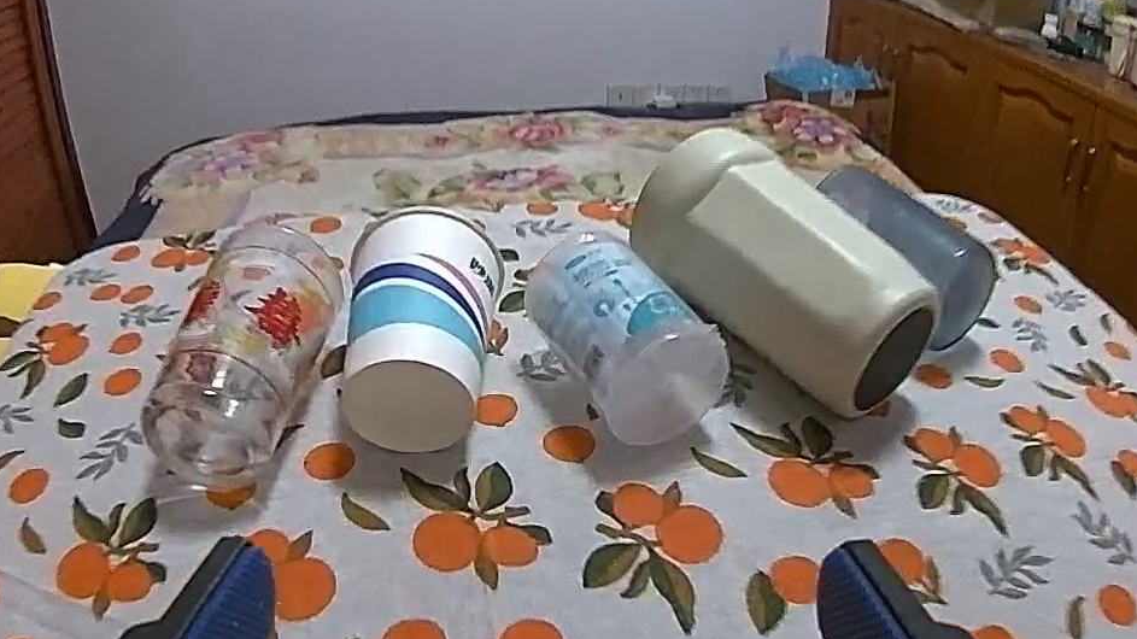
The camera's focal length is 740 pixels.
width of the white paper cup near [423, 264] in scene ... 5.4 centimeters
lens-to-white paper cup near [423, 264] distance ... 29.1 centimeters
